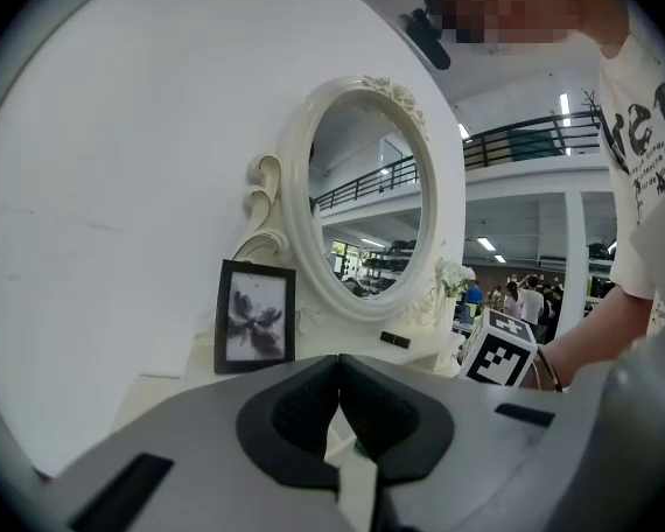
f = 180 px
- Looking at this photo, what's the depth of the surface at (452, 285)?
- About 22.9 inches.
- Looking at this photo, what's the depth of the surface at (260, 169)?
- About 10.3 inches.
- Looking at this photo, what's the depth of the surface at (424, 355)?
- About 15.0 inches.
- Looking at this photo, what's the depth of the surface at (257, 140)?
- About 11.6 inches.
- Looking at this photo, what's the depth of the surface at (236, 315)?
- About 8.9 inches.
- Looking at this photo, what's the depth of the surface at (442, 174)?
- About 23.0 inches.
